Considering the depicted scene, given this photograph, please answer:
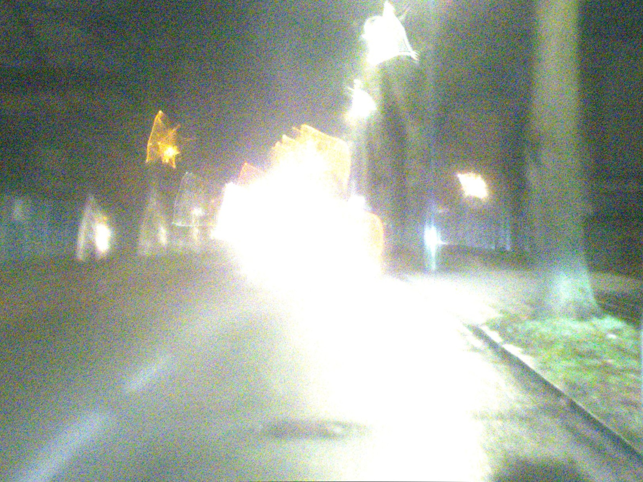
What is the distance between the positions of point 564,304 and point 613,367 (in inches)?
115

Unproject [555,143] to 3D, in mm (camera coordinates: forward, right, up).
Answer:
(14912, 2544, 1056)

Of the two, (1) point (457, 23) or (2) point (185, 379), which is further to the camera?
(1) point (457, 23)

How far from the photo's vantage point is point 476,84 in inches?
1535

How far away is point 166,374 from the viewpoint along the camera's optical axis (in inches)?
510

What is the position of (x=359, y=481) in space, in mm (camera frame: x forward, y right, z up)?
(7841, 219, -1363)

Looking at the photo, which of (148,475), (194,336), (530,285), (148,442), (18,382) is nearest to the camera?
(148,475)

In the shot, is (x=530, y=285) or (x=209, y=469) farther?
(x=530, y=285)

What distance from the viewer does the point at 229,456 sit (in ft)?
28.2

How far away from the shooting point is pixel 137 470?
8051mm

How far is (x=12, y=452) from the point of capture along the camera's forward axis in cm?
889

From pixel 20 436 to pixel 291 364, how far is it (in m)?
4.78

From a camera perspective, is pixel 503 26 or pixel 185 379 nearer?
pixel 185 379

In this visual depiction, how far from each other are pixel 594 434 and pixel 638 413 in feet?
1.11

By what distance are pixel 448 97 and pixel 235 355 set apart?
2628 centimetres

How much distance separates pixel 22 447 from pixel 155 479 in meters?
1.34

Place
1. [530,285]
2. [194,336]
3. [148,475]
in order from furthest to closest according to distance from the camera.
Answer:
1. [194,336]
2. [530,285]
3. [148,475]

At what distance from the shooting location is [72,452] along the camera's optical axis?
342 inches

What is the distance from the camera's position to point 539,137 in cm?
1510

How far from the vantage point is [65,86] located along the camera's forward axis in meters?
43.9

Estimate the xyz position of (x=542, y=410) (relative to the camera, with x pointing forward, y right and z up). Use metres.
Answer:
(10.60, 1.70, -1.30)

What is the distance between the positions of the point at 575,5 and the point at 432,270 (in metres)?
20.7

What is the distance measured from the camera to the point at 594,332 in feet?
46.7
